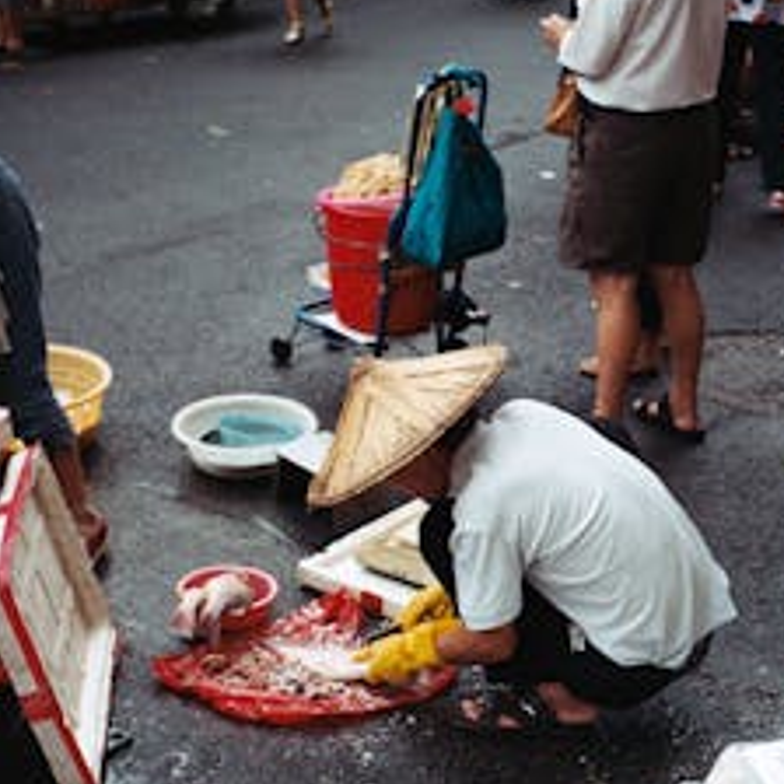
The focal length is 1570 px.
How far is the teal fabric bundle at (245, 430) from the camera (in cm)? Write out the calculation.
Opposite edges: (205, 432), (302, 432)
Actual size: about 36.4 cm
Size in pixels = 302 - 205 = 97 px
Distance = focal length * actual size / size in pixels = 1570 * 36.4 / 97 = 589.2 cm
